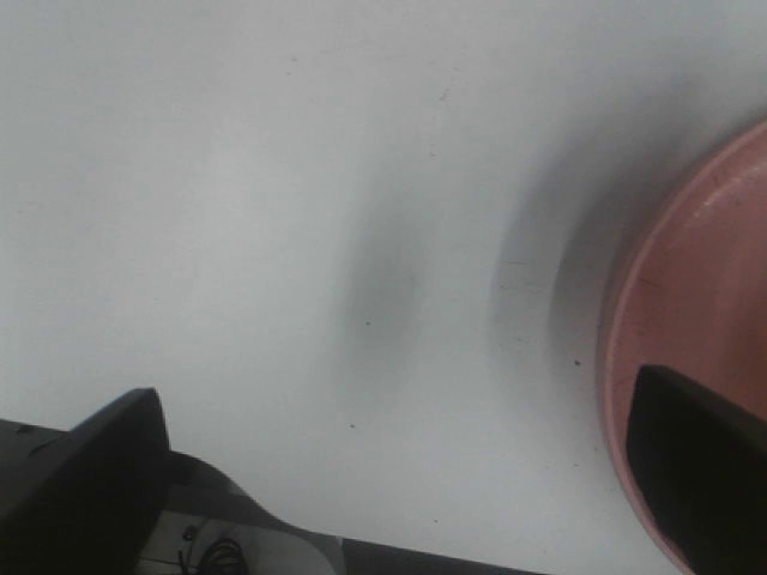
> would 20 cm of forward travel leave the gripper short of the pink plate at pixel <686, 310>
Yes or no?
No
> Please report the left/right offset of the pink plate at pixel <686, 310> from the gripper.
Right 12.1 cm
